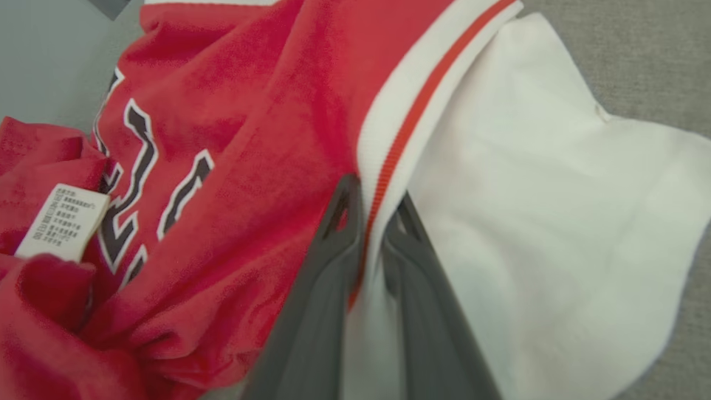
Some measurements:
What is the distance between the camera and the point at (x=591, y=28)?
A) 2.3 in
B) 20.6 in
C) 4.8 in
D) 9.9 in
C) 4.8 in
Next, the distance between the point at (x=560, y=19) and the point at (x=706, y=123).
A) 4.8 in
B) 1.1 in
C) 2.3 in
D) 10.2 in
C) 2.3 in
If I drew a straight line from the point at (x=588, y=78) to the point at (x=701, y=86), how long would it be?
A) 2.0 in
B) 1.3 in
B) 1.3 in
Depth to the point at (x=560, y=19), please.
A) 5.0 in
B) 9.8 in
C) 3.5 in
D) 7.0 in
A) 5.0 in
